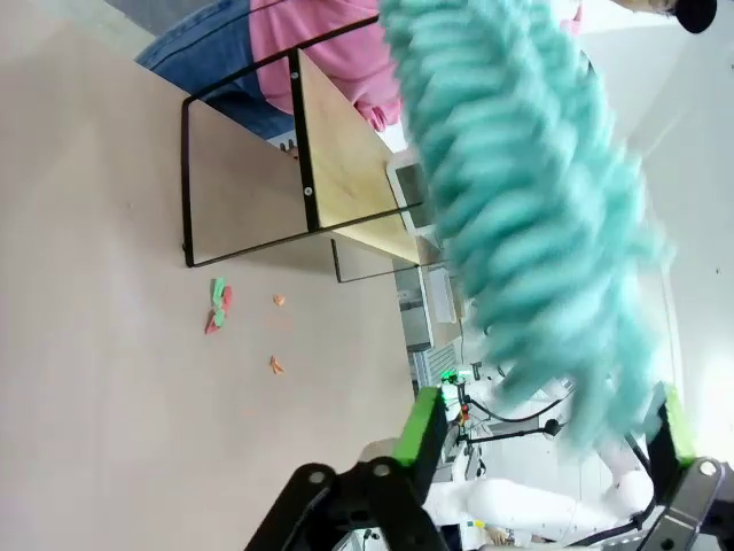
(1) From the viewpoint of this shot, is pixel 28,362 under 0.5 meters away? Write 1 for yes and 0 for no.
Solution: 1
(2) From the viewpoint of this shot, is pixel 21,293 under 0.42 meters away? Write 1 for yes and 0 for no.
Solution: 1
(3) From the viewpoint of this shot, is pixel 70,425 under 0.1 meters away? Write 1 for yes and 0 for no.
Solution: 0
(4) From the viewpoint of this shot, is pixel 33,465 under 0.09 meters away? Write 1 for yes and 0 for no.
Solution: 0
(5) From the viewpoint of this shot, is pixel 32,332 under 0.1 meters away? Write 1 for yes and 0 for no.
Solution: 0
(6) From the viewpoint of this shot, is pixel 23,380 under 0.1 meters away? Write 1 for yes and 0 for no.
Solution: 0
